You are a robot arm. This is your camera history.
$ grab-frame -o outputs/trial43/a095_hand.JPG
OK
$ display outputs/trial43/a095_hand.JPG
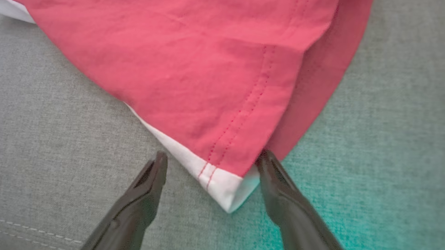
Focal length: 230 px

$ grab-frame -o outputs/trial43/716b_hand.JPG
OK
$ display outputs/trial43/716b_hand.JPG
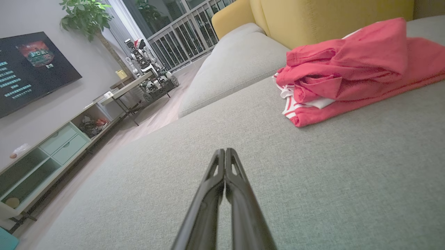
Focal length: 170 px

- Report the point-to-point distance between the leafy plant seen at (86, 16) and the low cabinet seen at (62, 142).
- 224.6 centimeters
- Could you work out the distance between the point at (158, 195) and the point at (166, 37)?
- 437.7 centimeters
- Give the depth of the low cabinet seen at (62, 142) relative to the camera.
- 187.2 centimeters
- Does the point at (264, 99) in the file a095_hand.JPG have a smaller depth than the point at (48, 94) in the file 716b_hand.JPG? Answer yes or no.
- yes
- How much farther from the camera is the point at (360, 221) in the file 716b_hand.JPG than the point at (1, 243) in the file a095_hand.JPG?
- 3.1 centimeters
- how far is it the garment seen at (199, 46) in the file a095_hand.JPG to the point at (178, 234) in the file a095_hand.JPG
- 9.5 centimeters
